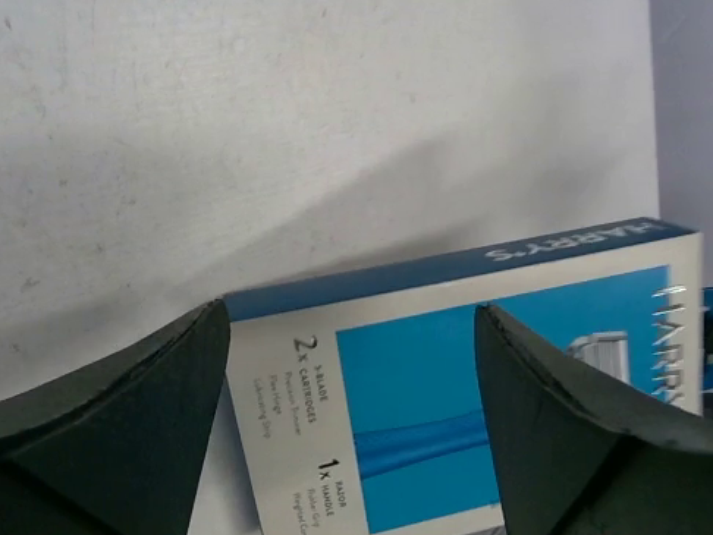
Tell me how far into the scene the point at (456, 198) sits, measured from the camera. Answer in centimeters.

35 cm.

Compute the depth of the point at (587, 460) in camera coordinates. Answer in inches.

3 in.

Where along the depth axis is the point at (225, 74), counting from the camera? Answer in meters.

0.23 m.

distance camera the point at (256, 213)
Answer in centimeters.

24 cm.

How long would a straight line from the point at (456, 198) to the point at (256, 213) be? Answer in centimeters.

15 cm.

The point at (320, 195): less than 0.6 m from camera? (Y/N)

Y.

